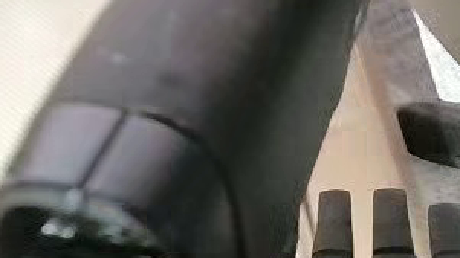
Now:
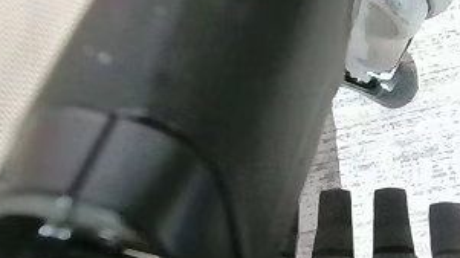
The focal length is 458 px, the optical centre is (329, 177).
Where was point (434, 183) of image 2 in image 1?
out of view
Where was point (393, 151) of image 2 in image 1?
out of view
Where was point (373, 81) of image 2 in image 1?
out of view
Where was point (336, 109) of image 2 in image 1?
out of view
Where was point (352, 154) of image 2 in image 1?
out of view
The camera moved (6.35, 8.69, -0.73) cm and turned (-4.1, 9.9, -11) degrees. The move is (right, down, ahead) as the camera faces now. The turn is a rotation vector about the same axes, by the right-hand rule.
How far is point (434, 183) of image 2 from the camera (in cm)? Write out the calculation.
Same point in image 1: out of view, so can't triangulate
Estimated depth ~ 56.9 cm
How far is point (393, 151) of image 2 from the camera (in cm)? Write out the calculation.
Same point in image 1: out of view, so can't triangulate
Estimated depth ~ 57.4 cm
